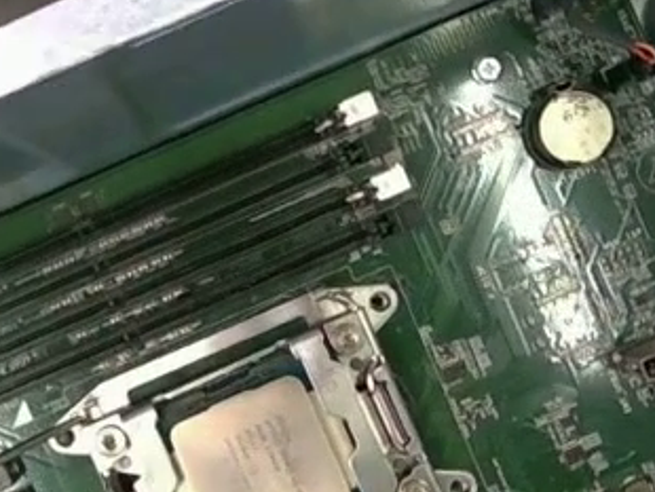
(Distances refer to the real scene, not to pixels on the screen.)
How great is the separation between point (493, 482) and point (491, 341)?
0.04 metres

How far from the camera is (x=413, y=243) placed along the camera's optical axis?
23.5cm

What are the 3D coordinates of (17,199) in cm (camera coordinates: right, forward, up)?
(-8.1, 21.2, 1.2)

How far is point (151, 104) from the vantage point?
172 mm

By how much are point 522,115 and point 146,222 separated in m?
0.11

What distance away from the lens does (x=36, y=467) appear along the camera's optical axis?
221 millimetres

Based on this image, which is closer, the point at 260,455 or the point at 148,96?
the point at 148,96

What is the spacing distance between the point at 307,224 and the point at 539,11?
0.09 m

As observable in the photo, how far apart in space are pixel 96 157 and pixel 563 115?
124mm

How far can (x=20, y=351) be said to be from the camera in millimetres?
219

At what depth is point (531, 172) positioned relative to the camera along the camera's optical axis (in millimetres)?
239

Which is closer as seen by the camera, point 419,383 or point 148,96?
point 148,96

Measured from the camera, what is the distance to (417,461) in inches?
9.11

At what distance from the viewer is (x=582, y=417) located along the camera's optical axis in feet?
0.79

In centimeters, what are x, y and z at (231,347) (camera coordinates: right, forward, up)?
(-2.6, 22.7, -2.7)

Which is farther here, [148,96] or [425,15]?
[425,15]

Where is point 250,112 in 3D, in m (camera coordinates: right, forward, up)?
(-0.021, 0.220, 0.035)

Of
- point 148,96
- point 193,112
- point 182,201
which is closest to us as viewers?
point 148,96

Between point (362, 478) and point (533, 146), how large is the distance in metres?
0.10

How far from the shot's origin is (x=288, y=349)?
0.23 metres

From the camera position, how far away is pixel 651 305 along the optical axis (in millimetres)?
245

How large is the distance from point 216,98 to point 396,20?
48mm

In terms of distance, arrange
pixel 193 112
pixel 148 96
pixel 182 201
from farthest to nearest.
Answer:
pixel 182 201 → pixel 193 112 → pixel 148 96
